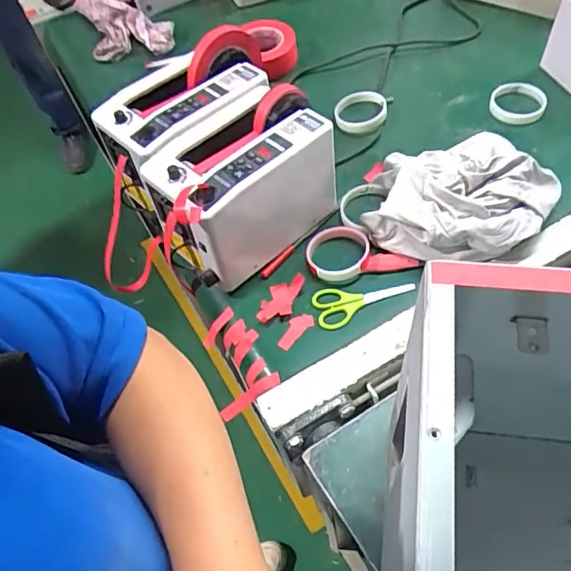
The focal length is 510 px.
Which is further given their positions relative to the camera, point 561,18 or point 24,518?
point 561,18

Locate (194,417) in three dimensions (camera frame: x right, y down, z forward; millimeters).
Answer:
(-54, 79, 303)

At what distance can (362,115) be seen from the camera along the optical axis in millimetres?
840

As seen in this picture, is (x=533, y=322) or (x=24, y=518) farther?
(x=533, y=322)

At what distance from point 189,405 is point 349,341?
0.333m

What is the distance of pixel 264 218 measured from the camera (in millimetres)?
651

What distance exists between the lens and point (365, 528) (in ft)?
1.628

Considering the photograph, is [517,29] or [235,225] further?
[517,29]

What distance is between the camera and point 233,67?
70.1 cm

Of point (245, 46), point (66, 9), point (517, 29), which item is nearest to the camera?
point (245, 46)

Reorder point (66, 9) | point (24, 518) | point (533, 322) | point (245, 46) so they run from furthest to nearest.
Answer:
point (66, 9) → point (245, 46) → point (533, 322) → point (24, 518)

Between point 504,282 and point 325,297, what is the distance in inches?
14.90

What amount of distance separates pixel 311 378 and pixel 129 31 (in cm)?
82.5

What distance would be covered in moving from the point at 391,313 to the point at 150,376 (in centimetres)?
37.6

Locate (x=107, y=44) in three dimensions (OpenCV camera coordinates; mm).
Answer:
(-339, -458, 1020)

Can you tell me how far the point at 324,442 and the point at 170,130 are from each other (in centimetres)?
41.7

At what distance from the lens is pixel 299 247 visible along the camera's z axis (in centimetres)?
71.0

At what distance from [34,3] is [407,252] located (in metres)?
1.018

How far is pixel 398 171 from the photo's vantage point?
2.331 feet

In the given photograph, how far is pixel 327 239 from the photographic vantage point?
0.708 m

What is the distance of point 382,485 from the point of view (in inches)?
20.19

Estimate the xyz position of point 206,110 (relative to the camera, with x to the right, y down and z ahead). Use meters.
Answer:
(-0.098, -0.219, 0.659)

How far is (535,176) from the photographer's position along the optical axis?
2.172 ft
